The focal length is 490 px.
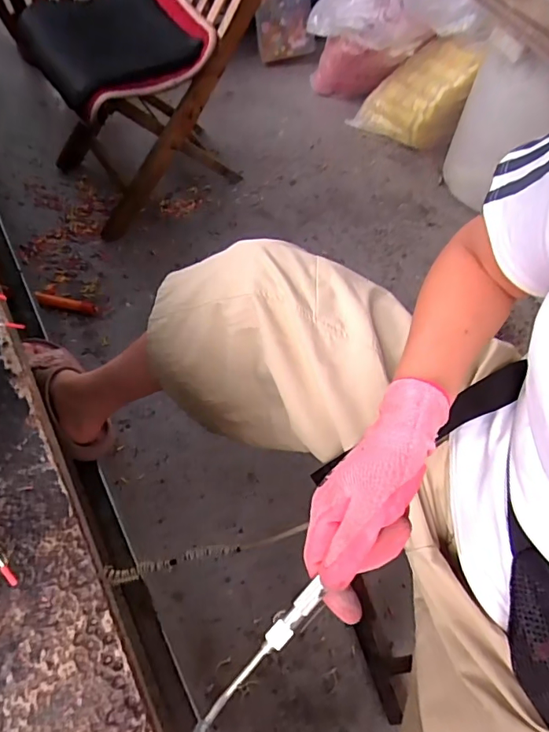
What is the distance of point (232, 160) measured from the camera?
136.7 cm

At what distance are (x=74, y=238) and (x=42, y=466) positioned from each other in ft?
3.150

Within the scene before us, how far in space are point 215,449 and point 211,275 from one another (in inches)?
18.31

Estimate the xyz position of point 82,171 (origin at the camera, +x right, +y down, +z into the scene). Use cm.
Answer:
(-51.1, -51.9, 129.9)

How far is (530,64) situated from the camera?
999 millimetres

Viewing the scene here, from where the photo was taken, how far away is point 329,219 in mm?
1308

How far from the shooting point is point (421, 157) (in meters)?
1.453

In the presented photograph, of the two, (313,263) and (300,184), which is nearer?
(313,263)

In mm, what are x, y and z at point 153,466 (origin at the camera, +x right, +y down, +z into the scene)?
(-236, 196, 952)

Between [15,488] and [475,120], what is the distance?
1.267 metres

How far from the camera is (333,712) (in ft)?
2.573

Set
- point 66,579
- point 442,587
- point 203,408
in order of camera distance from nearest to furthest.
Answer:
1. point 66,579
2. point 442,587
3. point 203,408

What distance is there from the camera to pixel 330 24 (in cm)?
130.3

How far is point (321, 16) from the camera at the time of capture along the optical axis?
130.2cm

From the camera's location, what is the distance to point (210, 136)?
1.377 m

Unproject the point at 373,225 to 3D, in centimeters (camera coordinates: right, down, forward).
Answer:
(26.5, -37.7, 130.9)

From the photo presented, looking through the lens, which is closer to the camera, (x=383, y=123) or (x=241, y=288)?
(x=241, y=288)

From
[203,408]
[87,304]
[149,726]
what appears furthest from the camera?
[87,304]

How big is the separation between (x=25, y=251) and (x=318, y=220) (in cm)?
73.6

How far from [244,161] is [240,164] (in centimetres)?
1.4

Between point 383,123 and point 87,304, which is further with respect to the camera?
point 383,123

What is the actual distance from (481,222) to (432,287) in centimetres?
7.4

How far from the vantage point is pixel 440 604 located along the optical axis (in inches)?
16.66
